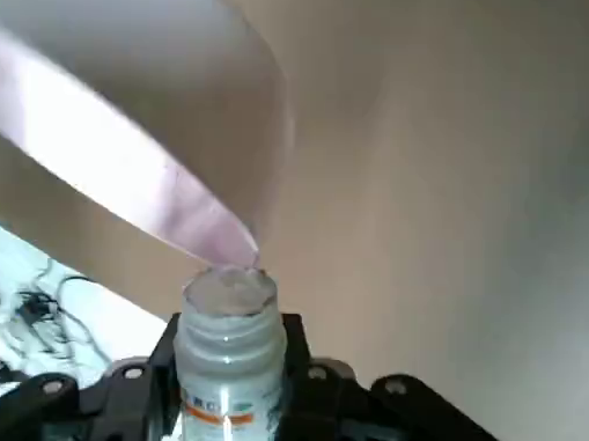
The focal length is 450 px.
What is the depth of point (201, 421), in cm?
11.9
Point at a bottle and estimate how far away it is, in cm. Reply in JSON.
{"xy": [230, 352], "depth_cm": 11.5}
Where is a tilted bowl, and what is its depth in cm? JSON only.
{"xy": [122, 92], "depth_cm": 11.2}
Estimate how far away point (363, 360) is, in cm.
47.5
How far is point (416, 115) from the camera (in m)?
0.325
